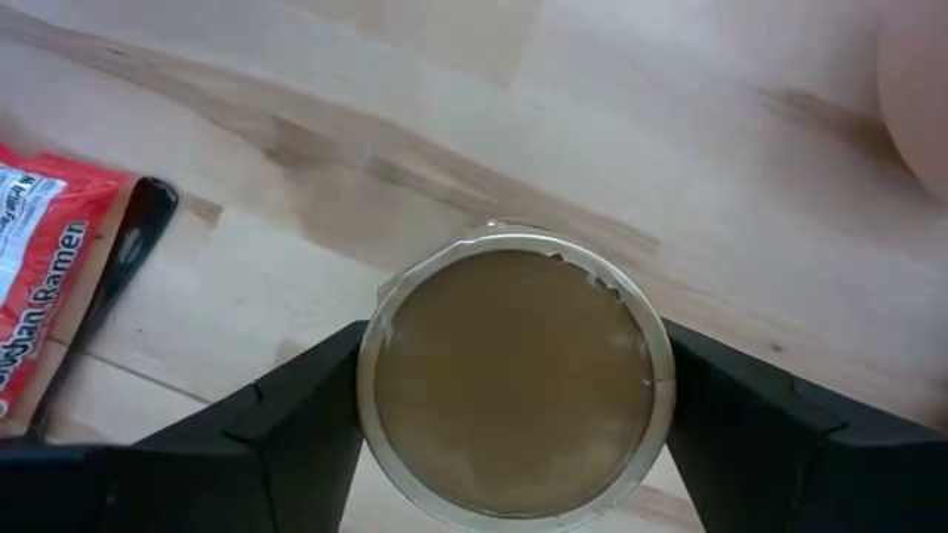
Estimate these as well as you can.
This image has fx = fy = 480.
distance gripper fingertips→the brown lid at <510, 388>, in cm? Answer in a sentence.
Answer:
The distance separating the brown lid at <510, 388> from the fingertips is 2cm.
